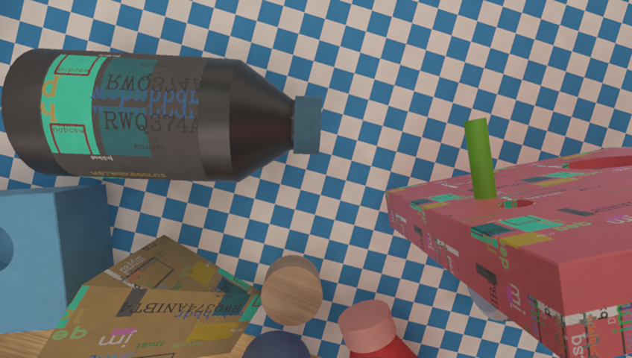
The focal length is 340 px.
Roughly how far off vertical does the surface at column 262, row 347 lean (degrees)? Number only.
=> 5
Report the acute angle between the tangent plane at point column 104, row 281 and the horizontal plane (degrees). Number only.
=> 90
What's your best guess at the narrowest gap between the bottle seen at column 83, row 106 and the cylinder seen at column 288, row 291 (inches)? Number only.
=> 2.1
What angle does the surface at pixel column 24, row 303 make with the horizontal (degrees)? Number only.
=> 0
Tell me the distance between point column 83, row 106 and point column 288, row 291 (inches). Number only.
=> 5.3
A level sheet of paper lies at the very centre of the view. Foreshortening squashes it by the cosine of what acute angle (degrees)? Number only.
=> 5
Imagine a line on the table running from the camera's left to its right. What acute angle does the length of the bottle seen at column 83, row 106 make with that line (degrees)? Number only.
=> 2
